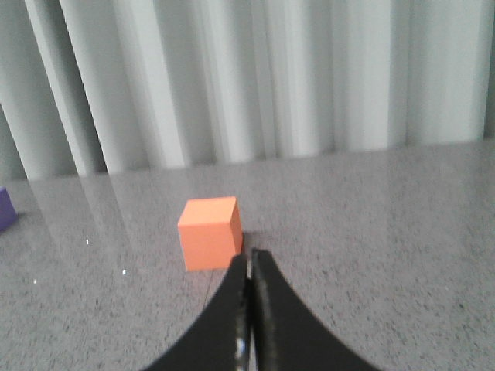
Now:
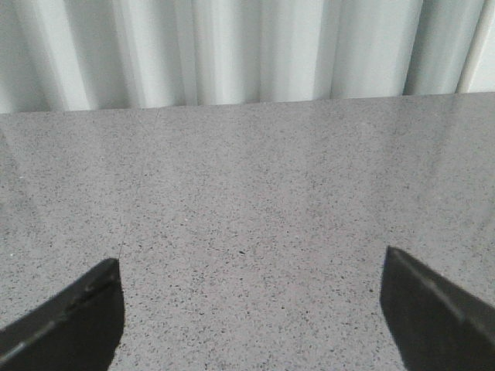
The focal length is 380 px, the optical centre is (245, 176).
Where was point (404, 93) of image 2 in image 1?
[484, 139]
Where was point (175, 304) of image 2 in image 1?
hidden
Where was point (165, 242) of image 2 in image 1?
hidden
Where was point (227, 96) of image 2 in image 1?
[303, 147]
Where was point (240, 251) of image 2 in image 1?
[324, 273]
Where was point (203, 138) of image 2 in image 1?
[283, 182]
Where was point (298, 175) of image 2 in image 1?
[378, 209]
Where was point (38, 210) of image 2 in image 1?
[144, 240]
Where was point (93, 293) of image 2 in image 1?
on the gripper
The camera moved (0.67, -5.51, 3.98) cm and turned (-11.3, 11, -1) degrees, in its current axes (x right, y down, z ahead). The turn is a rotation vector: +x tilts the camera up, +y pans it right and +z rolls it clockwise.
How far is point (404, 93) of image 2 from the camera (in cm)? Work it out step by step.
In image 1: (484, 139)
Lens distortion: small
With the camera's turn undone = (484, 139) rotated by (11.3, -11, 1) degrees = (400, 71)
Disparity in y = 71 − 93 = -22 px
Pixels from centre = 71 − 176 = -105 px
Depth = (focal length × move down − pixels from centre × move ahead) / disparity = (380 × (-5.51) − (-105) × 3.98) / (-22) = (-2093.8 − (-417.9)) / (-22) = -1675.9 / (-22) = 76.2 cm
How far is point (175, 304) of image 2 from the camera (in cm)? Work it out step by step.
In image 1: hidden, so can't triangulate
Estimated depth ≈ 33.9 cm
